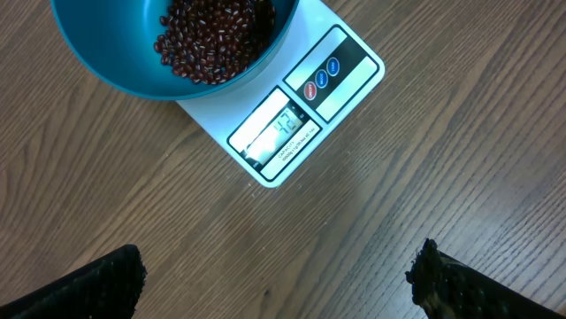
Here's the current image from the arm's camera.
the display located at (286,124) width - 0.020 meters.
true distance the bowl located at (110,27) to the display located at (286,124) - 0.159 meters.
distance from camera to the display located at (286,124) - 0.254 meters.
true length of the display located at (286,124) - 0.053 meters.
